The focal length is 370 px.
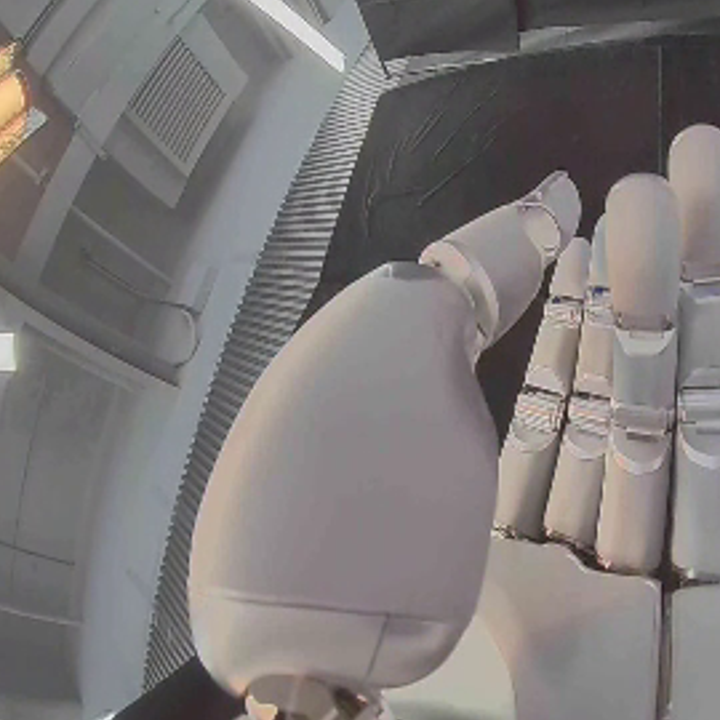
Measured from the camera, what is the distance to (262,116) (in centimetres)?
201.8

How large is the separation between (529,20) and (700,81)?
59.4cm

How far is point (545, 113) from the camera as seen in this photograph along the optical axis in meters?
0.841

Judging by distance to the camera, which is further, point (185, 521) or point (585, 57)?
point (185, 521)

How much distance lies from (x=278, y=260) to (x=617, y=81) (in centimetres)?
128.0

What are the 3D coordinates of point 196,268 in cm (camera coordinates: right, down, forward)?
(-87.2, -36.1, 182.7)

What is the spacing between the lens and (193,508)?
1316mm

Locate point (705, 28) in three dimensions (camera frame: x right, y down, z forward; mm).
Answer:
(982, -833, 549)

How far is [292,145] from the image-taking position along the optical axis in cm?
168.0

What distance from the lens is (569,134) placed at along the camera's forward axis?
776mm

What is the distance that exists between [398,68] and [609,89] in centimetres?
91.1

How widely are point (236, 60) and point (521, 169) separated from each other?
1.896 meters

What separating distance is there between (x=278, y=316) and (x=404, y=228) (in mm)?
527

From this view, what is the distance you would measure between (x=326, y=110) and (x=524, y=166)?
110.1 centimetres

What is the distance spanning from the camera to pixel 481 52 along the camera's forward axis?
1064 mm

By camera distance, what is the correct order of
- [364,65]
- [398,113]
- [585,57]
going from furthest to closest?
[364,65] → [398,113] → [585,57]

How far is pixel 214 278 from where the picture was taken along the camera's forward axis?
5.614ft

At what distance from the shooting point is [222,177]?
1.941 metres

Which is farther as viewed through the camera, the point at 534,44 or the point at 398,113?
the point at 398,113

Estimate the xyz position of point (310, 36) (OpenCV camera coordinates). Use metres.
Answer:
(-0.317, -1.226, 1.502)

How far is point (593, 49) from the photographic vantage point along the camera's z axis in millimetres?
791

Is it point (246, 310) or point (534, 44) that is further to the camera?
point (246, 310)

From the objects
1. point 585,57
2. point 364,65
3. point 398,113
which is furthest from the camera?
point 364,65
